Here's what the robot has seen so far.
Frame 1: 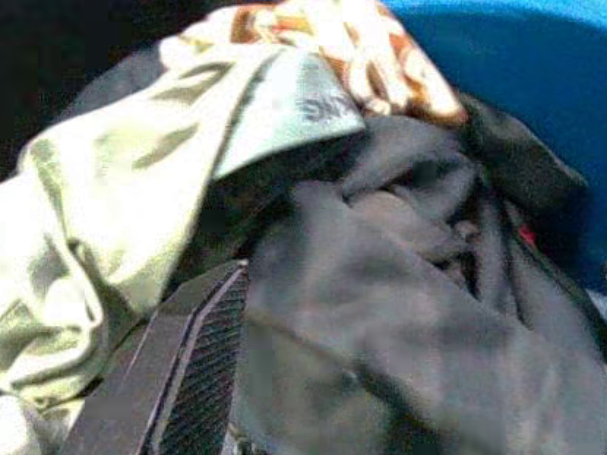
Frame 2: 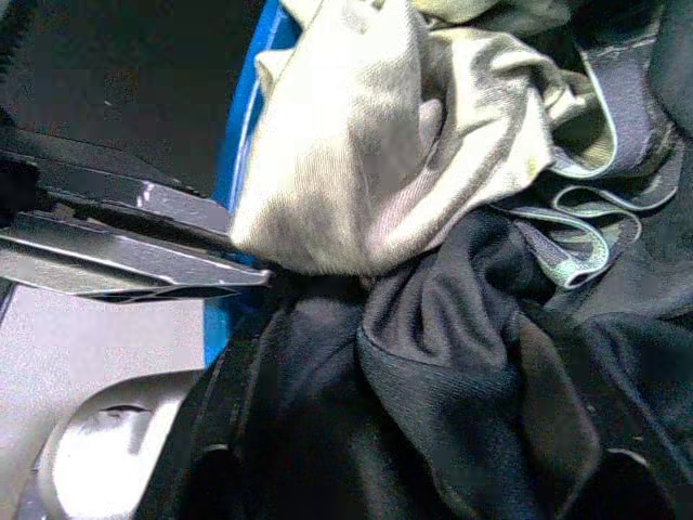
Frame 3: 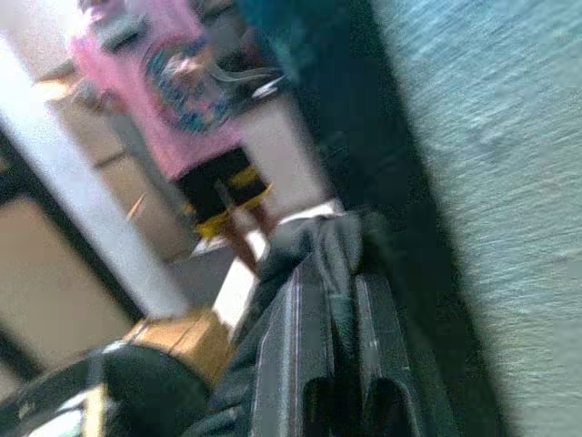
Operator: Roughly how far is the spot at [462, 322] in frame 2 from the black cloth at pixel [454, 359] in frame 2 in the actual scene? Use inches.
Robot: 0.3in
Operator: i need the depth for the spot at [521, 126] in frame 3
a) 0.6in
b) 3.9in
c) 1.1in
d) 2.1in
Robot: b
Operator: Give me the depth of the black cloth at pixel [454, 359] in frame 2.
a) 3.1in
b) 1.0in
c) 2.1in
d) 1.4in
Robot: a
